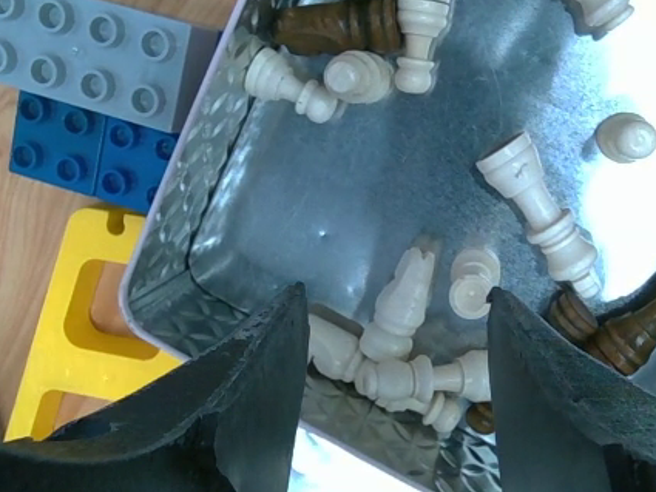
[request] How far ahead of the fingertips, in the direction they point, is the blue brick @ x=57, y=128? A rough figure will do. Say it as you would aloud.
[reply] eight centimetres
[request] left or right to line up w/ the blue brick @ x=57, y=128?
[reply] left
